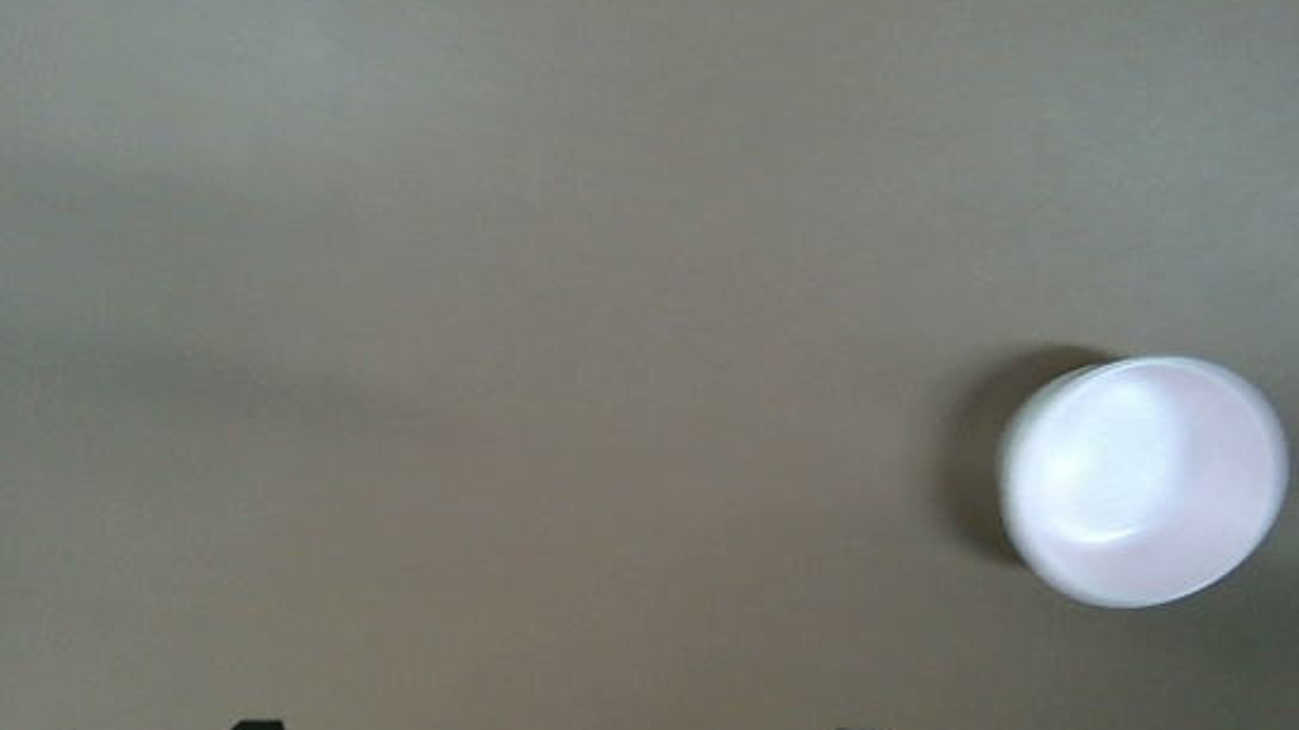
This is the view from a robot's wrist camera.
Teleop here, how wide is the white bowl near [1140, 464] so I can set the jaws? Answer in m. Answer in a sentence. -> The white bowl near [1140, 464] measures 0.124 meters across.
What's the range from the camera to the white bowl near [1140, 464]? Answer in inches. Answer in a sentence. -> The white bowl near [1140, 464] lies at roughly 17.3 inches from the camera.
